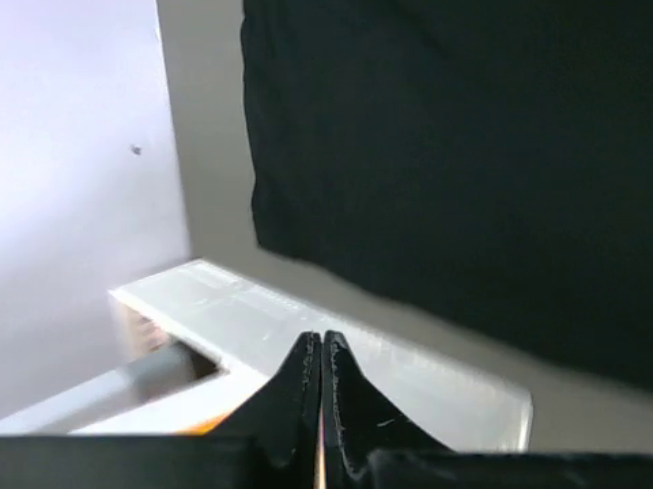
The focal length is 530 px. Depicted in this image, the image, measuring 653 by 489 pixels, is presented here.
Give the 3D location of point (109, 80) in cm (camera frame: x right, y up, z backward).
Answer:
(-17.0, 12.8, -42.0)

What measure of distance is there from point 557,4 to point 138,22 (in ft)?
1.062

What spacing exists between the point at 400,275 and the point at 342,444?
0.819ft

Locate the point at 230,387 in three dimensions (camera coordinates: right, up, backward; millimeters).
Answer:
(-58, -87, -316)

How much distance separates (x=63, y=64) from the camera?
392mm

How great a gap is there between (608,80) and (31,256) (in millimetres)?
401

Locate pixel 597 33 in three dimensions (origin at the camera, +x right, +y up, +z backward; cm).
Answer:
(10.7, 8.3, -21.4)

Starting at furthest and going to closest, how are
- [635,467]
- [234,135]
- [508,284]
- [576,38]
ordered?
[234,135] → [508,284] → [576,38] → [635,467]

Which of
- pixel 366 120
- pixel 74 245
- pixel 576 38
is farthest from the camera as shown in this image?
pixel 74 245

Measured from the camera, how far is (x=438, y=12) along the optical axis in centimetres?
25.9

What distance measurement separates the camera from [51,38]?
1.253 feet

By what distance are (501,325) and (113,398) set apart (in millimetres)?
240

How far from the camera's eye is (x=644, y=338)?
230 millimetres

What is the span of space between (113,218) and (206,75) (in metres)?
0.146

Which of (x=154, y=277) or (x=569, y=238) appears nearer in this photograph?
(x=569, y=238)

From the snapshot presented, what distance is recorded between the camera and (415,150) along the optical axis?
0.288 m

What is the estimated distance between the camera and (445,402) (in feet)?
0.921

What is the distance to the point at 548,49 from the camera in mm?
228

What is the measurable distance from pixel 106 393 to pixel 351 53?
25.4 centimetres

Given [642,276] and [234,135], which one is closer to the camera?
[642,276]

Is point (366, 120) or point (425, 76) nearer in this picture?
point (425, 76)

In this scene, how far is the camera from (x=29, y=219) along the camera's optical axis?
401 mm

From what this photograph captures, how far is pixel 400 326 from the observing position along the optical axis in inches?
13.00
